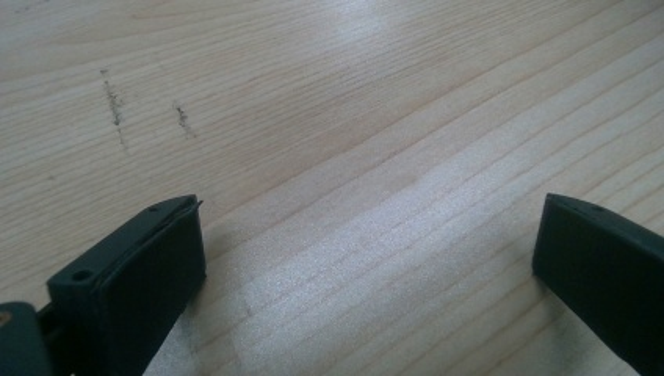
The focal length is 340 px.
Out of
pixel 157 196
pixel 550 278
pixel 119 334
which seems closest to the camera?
pixel 119 334

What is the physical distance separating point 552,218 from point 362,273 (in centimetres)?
4.9

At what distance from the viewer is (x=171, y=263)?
0.234 ft

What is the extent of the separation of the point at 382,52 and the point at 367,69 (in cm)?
1.1

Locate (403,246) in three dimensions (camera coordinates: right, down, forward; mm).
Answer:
(21, 17, 100)

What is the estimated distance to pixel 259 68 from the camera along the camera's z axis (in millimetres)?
130

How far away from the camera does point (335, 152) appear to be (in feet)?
0.37

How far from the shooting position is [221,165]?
0.11m

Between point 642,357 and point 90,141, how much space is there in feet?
0.52

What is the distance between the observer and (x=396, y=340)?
8.9 centimetres

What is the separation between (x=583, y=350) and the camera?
0.288 feet

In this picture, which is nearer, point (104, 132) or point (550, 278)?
point (550, 278)

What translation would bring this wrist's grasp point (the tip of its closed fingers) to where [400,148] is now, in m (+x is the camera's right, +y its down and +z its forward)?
(0.013, -0.021, 0.001)

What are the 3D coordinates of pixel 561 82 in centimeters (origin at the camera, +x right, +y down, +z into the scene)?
(8.6, -4.0, 12.7)

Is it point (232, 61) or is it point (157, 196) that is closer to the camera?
point (157, 196)

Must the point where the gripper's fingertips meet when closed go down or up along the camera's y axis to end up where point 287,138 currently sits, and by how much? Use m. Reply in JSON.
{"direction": "up", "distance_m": 0.024}

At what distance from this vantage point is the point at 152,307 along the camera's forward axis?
0.07 meters

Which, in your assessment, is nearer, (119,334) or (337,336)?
(119,334)

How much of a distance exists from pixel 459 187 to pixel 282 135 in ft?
0.20

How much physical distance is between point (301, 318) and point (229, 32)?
116 millimetres

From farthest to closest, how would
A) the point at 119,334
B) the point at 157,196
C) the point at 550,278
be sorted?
1. the point at 157,196
2. the point at 550,278
3. the point at 119,334

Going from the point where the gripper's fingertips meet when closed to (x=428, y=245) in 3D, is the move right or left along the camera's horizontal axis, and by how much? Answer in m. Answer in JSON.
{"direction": "right", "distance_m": 0.019}

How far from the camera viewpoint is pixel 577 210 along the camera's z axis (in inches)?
2.88

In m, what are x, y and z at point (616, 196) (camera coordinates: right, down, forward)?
(0.090, 0.003, 0.107)

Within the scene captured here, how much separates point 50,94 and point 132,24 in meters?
0.04

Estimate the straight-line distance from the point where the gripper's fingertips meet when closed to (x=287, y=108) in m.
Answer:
0.04

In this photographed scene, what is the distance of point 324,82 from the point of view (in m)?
0.13
